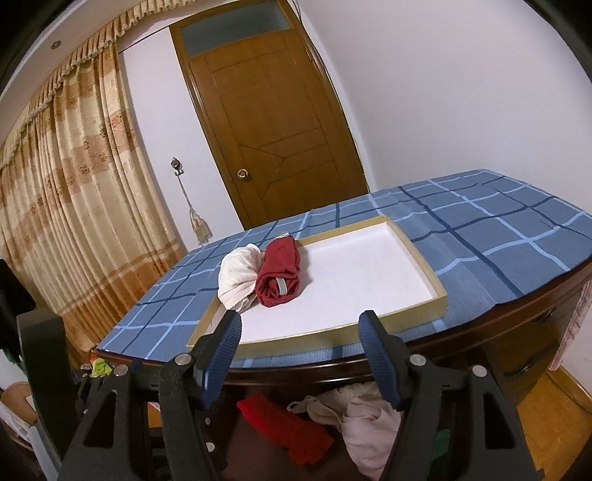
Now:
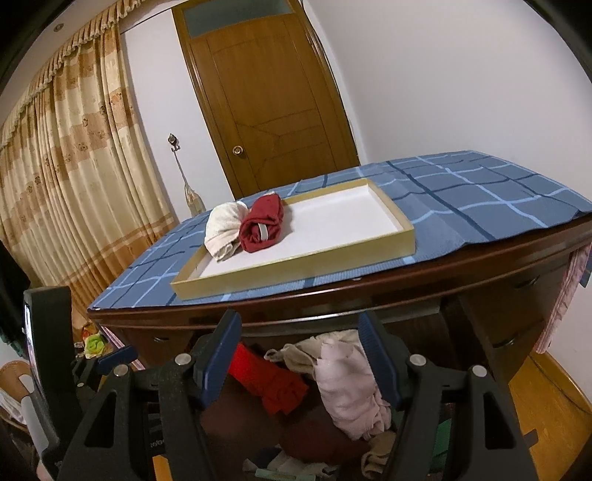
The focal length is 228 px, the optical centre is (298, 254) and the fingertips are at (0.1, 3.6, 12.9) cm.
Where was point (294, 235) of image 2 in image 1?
[313, 287]
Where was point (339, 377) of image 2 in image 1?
[366, 433]
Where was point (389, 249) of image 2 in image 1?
[420, 316]
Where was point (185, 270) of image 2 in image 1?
[200, 328]
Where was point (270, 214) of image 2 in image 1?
[288, 267]
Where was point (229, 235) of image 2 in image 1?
[244, 288]
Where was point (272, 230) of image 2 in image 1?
[291, 284]
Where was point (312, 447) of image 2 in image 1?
out of view
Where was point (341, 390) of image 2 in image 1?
[367, 444]
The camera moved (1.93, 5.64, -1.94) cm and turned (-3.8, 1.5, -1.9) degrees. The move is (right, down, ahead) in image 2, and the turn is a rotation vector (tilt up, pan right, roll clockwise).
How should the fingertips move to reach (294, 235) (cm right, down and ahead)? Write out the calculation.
Match in image 1: (313, 287)
Lens distortion: small
With the camera's turn undone = (313, 287) rotated by (3.8, -1.5, 1.9) degrees = (306, 272)
Shift in y = 272 − 235 = 37 px
Pixels from centre = 272 − 254 = 18 px
Depth = (focal length × move down − pixels from centre × move ahead) / shift = (228 × 5.64 − 18 × (-1.94)) / 37 = (1285.92 − (-34.92)) / 37 = 1320.84 / 37 = 35.7 cm
Right of the camera = (x − centre x) × depth / focal length = (294 − 298) × 35.7 / 228 = -0.6 cm
Down from the camera = (y − centre y) × depth / focal length = (235 − 254) × 35.7 / 228 = -3.0 cm
Offset = (right, down, depth) − fingertips = (-0.6, -3.0, 35.7) − (0.1, 3.6, 12.9) = (-0.7, -6.6, 22.8) cm
Is that point where the fingertips would close? no
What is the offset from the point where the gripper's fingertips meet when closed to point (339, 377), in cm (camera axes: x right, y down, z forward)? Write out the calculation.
Match in image 1: (366, 433)
Lens distortion: too large to triangulate
Depth ≈ 22.4 cm
Right of the camera ≈ 4.6 cm
Down from the camera ≈ 13.6 cm
Offset = (right, down, depth) − fingertips = (4.6, 13.6, 22.4) − (0.1, 3.6, 12.9) = (4.5, 10.0, 9.5) cm
Is that point where the fingertips would close? no
